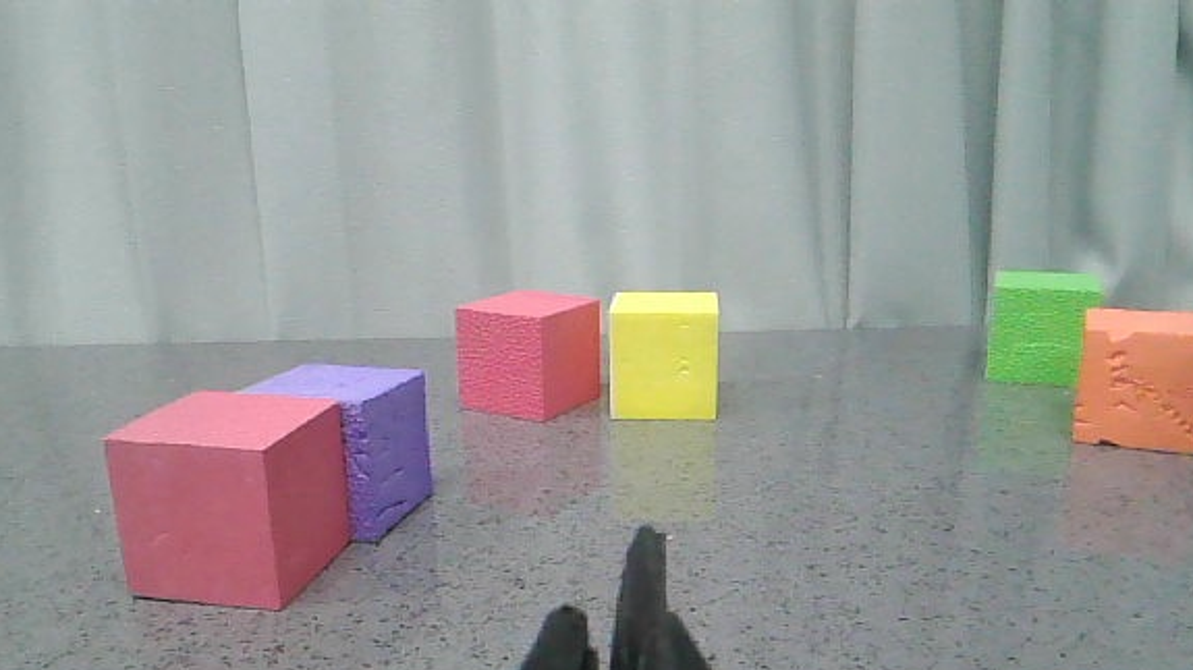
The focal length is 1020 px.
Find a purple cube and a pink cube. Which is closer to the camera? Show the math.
Purple cube: at (389, 478), depth ≈ 42.4 cm
Pink cube: at (528, 343), depth ≈ 55.8 cm
Compare the depths: 42.4 < 55.8
Answer: purple cube
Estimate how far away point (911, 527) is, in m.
0.424
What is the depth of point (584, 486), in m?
0.475
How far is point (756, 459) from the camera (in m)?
0.507
